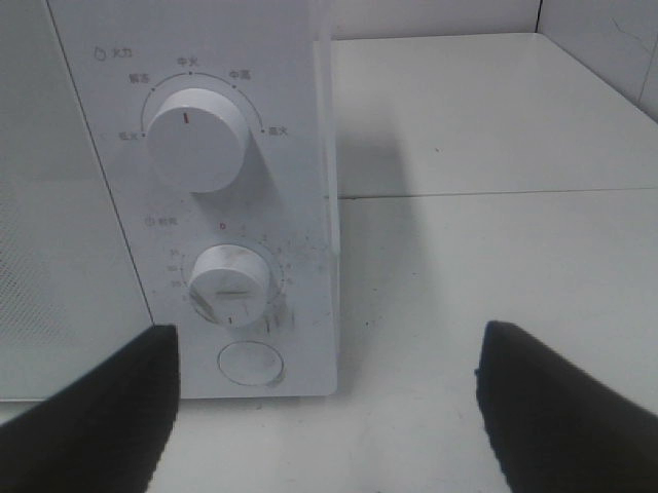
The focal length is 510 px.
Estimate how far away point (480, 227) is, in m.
0.470
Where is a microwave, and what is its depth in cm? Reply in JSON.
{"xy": [168, 154], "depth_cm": 19.4}
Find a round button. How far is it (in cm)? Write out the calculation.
Pixel: (250, 364)
Edges: (218, 363), (282, 363)
Size in the image = 282 − 218 = 64 px
Actual size ≈ 3.5 cm
Depth = focal length × actual size / size in the image = 510 × 3.5 / 64 = 27.9 cm
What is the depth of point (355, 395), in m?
0.318
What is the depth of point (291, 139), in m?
0.208
